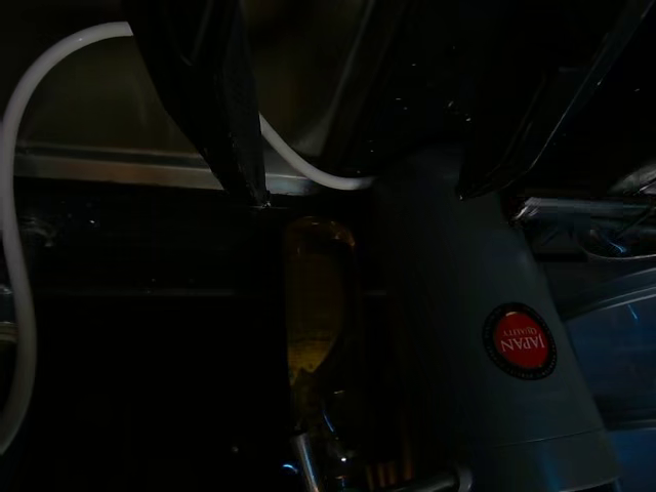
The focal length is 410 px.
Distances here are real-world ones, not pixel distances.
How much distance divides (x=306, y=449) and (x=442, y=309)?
125mm

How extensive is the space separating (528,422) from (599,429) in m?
0.05

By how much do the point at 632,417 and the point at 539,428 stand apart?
176 millimetres

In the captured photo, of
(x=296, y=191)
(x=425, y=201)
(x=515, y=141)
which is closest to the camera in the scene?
(x=515, y=141)

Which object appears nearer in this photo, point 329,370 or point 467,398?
point 467,398

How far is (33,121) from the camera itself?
0.31 meters

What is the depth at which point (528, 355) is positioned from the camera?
0.776 ft

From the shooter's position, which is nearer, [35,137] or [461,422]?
[461,422]

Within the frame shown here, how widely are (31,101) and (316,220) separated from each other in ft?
0.81

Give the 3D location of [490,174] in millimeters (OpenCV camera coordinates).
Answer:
(37, -17, 92)

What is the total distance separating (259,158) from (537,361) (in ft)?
0.70

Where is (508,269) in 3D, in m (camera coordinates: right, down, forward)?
(0.118, 0.011, 0.262)

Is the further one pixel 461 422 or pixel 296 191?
pixel 296 191

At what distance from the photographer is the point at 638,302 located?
1.168ft

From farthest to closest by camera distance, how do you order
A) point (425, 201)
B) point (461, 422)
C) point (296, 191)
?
point (296, 191)
point (425, 201)
point (461, 422)

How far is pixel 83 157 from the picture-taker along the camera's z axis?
0.32m

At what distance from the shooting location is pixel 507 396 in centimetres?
22.6

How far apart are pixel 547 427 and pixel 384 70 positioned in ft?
0.73

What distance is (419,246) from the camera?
0.28 meters

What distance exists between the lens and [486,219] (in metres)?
0.27

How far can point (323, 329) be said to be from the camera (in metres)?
0.37

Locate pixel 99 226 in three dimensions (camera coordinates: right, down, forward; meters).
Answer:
(-0.204, -0.023, 0.364)

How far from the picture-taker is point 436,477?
0.720 feet
